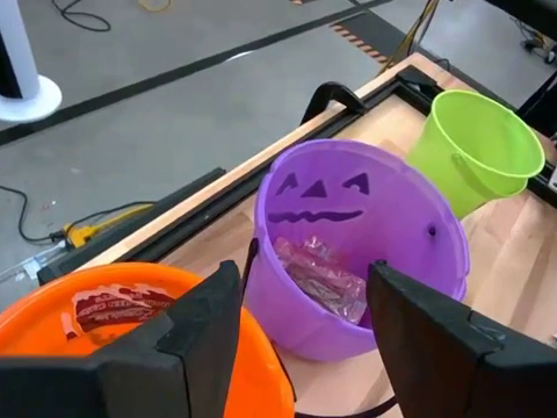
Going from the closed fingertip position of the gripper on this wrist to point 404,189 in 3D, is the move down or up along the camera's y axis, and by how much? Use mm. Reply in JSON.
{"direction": "up", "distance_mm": 38}

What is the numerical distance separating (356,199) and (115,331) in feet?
0.82

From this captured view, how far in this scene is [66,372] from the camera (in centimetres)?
3.4

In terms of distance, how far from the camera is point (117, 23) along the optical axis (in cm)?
201.5

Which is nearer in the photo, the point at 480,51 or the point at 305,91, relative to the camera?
the point at 305,91

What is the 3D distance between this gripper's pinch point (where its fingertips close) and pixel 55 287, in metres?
0.17

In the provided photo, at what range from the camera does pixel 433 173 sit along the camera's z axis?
0.45 meters

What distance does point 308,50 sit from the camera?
7.631 feet

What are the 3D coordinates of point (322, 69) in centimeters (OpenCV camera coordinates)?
(25.6, -82.8, 223.6)

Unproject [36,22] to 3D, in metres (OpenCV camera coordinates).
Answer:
(-1.215, -0.935, 1.853)

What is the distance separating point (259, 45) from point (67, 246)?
159.6cm

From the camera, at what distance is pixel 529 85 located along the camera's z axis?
9.111ft

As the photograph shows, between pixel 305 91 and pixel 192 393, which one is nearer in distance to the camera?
pixel 192 393

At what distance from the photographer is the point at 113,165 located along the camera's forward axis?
57.37 inches

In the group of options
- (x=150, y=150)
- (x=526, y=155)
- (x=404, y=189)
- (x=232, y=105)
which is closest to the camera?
(x=404, y=189)

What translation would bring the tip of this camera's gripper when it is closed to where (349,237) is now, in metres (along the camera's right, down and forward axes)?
(0.069, 0.011, 0.302)

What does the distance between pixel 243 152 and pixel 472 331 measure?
5.366 ft

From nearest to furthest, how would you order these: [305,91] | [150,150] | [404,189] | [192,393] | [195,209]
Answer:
1. [192,393]
2. [404,189]
3. [195,209]
4. [150,150]
5. [305,91]

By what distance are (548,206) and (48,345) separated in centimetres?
67.5

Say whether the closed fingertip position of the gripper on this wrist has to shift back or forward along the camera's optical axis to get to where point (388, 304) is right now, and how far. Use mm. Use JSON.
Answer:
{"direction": "back", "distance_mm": 19}

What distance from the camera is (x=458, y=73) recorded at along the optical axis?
2.61m

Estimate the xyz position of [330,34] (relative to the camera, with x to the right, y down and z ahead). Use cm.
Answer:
(34.3, -116.5, 251.6)

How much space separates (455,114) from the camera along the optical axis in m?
0.51

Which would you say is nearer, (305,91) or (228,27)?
(305,91)

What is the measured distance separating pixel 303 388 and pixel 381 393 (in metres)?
0.08

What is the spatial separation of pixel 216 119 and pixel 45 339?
1.62 m

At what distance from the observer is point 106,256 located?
347mm
